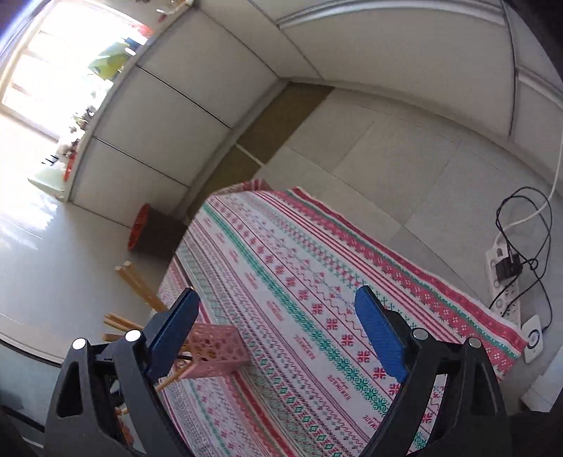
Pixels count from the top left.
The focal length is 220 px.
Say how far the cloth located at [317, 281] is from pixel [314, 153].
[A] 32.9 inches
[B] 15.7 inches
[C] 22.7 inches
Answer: [C]
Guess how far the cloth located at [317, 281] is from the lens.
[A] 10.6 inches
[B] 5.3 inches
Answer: [A]
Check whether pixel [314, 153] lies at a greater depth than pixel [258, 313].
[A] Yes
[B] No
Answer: [A]
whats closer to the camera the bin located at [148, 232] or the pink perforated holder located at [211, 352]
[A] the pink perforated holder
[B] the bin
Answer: [A]
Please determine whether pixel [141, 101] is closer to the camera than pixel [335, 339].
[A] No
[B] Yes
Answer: [A]
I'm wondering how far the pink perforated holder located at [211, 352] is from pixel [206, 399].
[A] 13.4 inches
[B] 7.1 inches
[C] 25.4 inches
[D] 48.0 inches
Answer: [B]
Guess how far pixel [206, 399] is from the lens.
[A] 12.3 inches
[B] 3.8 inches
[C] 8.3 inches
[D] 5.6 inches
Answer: [A]
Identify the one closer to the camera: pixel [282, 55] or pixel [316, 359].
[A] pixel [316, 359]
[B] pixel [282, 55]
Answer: [A]
